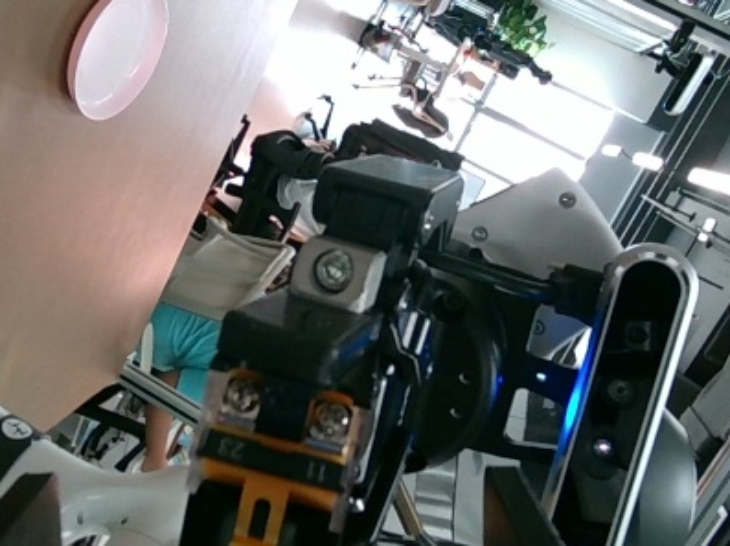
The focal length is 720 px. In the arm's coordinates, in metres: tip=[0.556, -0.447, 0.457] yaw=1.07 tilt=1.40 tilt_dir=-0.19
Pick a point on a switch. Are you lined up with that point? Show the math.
Switch: at (282, 489)
Spot straight below the gripper: (277, 481)
Offset right in the image ≈ -0.002 m
Offset up in the image ≈ -0.002 m
Image right, in the arm's axes = (cos(yaw), sin(yaw)) = (cos(1.07), sin(1.07)) = (0.480, 0.877)
Image up, in the arm's axes = (-sin(yaw), cos(yaw)) = (-0.877, 0.480)
Move = offset right · image right + offset up · image up = -0.002 · (0.480, 0.877) + (-0.002) · (-0.877, 0.480) = (0.001, -0.003) m
Target = tip + move = (0.556, -0.447) + (0.001, -0.003) = (0.557, -0.450) m
Distance to move = √(0.001² + (-0.003)²) = 0.003 m
Lined up (within 0.02 m)? 0.003 < 0.02, so yes
